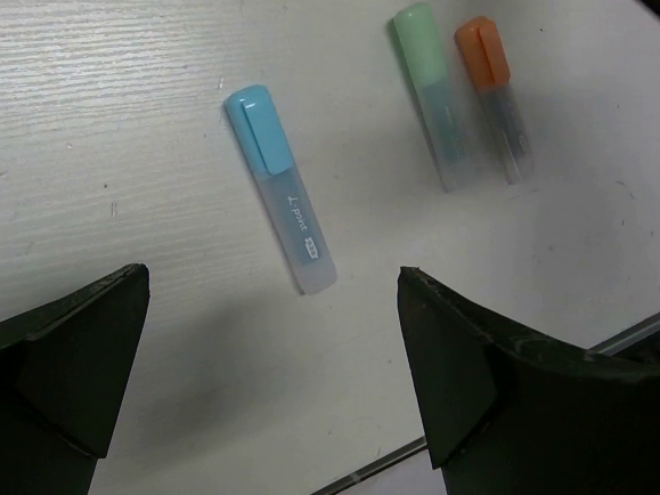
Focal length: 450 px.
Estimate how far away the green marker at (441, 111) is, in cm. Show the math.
Physical size ≈ 11.6 cm
Edges: (410, 7), (463, 184)
Size in the image = √((463 - 410)² + (184 - 7)²) = 185 px
Depth = focal length · physical size / size in the image = 450 · 11.6 / 185 = 28.2 cm
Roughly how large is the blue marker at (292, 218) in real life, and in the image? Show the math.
Physical size ≈ 11.6 cm
Edges: (244, 90), (319, 289)
Size in the image = √((319 - 244)² + (289 - 90)²) = 213 px
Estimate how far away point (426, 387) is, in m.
0.118
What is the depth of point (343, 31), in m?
0.256
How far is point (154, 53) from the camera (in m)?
0.213
